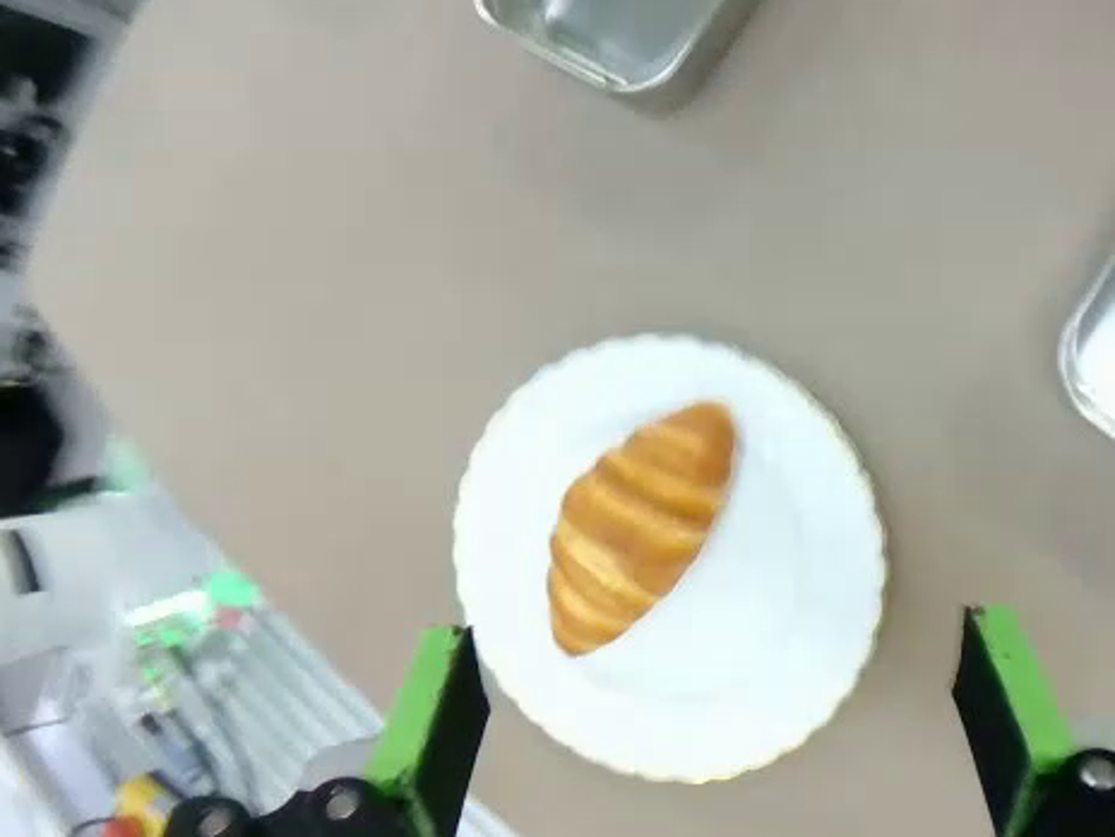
**How wide is the bread seen at column 638, row 496 from the gripper's point of view?**
Probably around 6.6 cm.

**What size is the bread seen at column 638, row 496 along its longest edge?**
I'd put the bread seen at column 638, row 496 at 12.8 cm.

**i need the depth for the bread seen at column 638, row 496**
About 40.1 cm.

